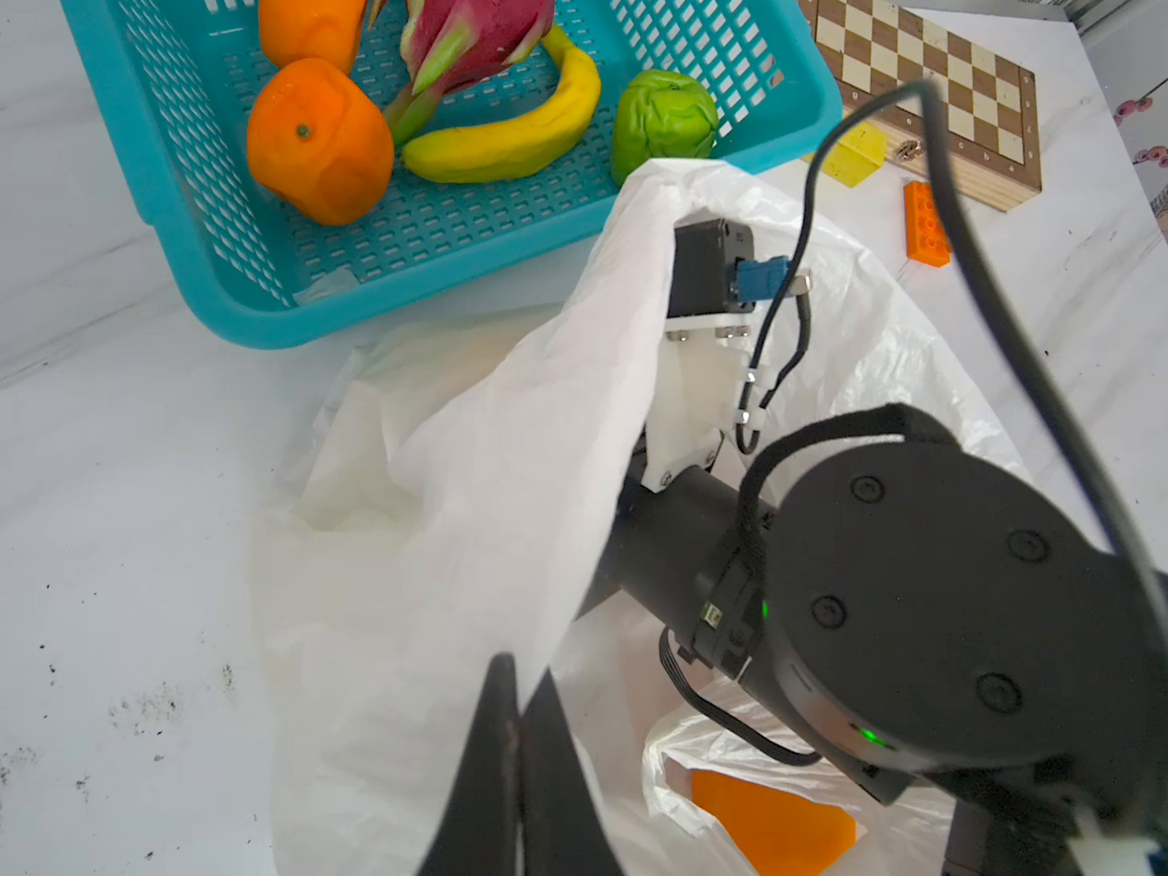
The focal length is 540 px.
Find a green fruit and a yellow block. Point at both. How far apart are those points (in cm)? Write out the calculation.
Green fruit: pixel (667, 112), depth: about 32.6 cm
Yellow block: pixel (855, 159), depth: about 41.4 cm
Offset across the image: about 16.9 cm
Depth offset = 41.4 - 32.6 = 8.8 cm
Straight-line distance = sqrt(offset across the image^2 + depth offset^2) = sqrt(16.9^2 + 8.8^2) = 19.1 cm
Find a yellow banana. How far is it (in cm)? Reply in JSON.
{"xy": [490, 152], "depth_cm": 32.9}
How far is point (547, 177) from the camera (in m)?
0.370
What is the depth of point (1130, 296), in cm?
48.9
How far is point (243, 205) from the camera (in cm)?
29.3
